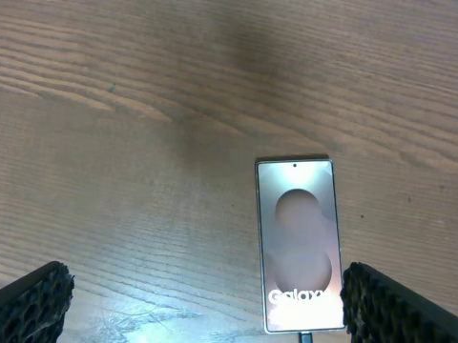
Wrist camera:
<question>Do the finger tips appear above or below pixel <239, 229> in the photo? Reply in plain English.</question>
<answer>The finger tips appear below pixel <239, 229> in the photo.</answer>
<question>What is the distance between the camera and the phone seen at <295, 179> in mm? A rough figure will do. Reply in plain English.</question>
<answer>The depth is 304 mm.</answer>
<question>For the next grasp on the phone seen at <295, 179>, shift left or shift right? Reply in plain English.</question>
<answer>I'm going with right.</answer>
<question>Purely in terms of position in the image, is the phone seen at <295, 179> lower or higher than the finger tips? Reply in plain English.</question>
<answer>In the image, the phone seen at <295, 179> appears higher than the finger tips.</answer>
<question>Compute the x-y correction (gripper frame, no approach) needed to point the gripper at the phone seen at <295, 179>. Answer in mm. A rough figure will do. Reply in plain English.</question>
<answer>Shift 84 mm right and 68 mm down.</answer>
